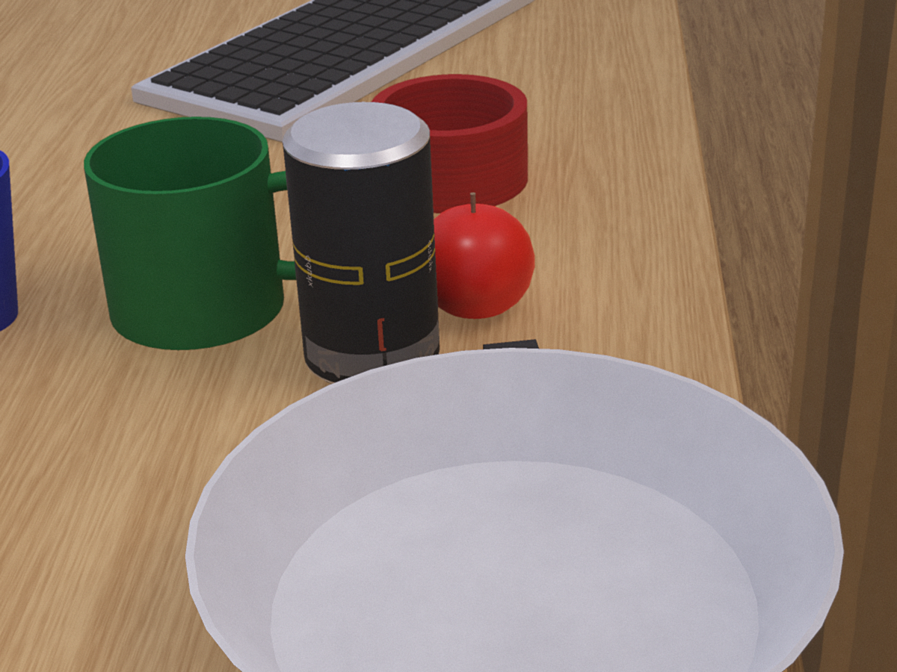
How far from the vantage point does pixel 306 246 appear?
28.04 inches

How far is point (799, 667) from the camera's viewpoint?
1.88m

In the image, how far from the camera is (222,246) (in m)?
0.76

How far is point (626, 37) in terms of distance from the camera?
3.695 feet

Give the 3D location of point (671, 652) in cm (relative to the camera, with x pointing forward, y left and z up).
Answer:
(57.9, -8.2, -11.6)

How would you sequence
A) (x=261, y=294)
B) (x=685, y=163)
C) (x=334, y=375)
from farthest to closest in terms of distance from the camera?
(x=685, y=163)
(x=261, y=294)
(x=334, y=375)

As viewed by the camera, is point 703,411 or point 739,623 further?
point 703,411

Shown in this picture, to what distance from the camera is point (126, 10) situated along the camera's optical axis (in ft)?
3.99

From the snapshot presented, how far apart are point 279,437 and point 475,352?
0.315 feet

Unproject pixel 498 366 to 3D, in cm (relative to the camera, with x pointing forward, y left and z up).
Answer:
(68.5, -2.2, -1.3)

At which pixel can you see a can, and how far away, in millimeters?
(362, 237), 698 millimeters

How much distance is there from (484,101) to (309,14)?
0.25 meters

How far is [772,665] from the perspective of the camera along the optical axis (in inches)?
20.88

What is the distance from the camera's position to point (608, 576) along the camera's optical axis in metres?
0.62

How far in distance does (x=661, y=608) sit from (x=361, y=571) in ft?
0.39

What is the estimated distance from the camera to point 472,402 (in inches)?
26.95

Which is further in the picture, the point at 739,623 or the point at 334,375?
the point at 334,375

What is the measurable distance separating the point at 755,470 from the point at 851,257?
3.248ft
